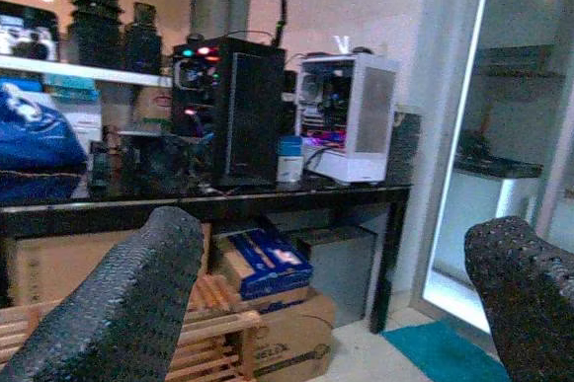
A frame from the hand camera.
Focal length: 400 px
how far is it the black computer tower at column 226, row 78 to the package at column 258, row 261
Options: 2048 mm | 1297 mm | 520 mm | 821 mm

520 mm

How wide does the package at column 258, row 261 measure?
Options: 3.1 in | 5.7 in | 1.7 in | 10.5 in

10.5 in

